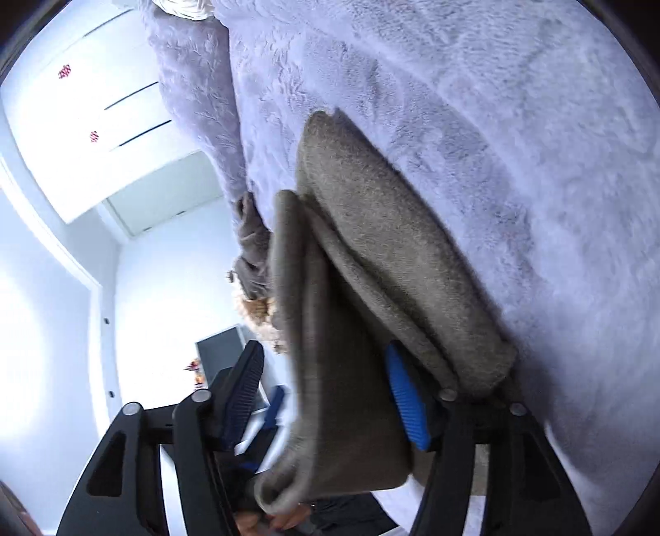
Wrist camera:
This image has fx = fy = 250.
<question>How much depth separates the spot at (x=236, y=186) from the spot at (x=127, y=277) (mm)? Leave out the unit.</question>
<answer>1773</answer>
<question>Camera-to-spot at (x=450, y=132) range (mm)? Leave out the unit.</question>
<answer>64</answer>
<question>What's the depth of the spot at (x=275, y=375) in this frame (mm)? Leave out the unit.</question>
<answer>1842</answer>
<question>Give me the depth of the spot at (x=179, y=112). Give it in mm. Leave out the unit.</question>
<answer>474</answer>
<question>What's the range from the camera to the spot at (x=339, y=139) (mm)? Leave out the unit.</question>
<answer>102</answer>
